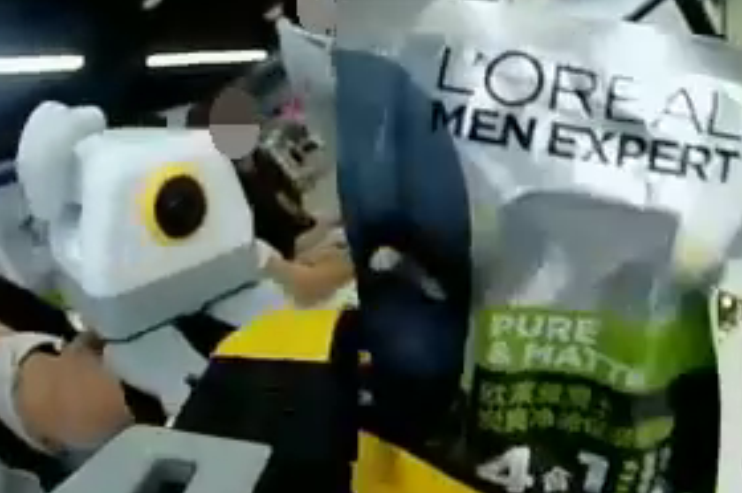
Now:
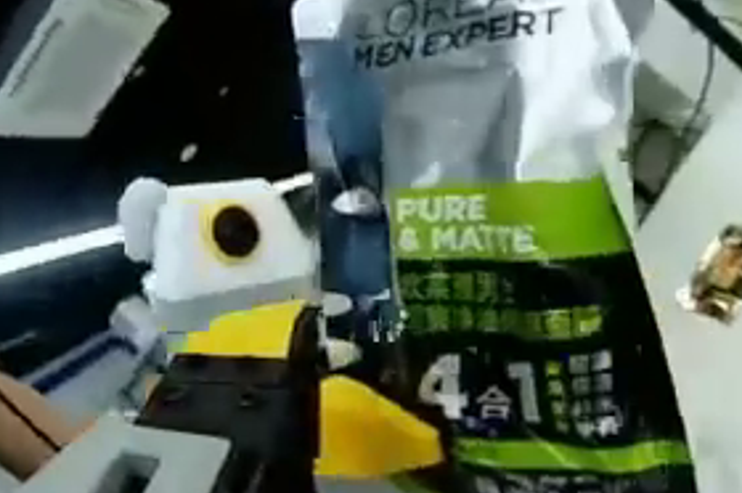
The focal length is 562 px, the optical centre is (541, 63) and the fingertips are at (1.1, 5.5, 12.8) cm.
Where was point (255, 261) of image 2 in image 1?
[198, 238]
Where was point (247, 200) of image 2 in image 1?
[197, 166]
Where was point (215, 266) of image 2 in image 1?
[153, 245]
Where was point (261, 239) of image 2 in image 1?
[207, 214]
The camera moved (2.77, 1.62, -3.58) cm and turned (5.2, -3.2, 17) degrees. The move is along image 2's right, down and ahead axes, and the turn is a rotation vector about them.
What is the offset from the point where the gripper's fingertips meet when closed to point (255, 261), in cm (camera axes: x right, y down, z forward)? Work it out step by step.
Match in image 1: (198, 238)
Lens distortion: too large to triangulate
Depth by eye ≈ 20.0 cm
Right of the camera ≈ -11.8 cm
Down from the camera ≈ 8.2 cm
From the fingertips = (right, down, depth) - fingertips = (-11.8, 8.2, 20.0) - (1.1, 5.5, 12.8) = (-12.9, 2.7, 7.2) cm
Would the fingertips close on that exact spot? no
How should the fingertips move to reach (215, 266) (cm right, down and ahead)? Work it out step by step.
Match in image 1: (153, 245)
Lens distortion: too large to triangulate
Depth by eye ≈ 18.7 cm
Right of the camera ≈ -13.1 cm
Down from the camera ≈ 8.1 cm
From the fingertips = (right, down, depth) - fingertips = (-13.1, 8.1, 18.7) - (1.1, 5.5, 12.8) = (-14.2, 2.6, 5.9) cm
Would the fingertips close on that exact spot? no
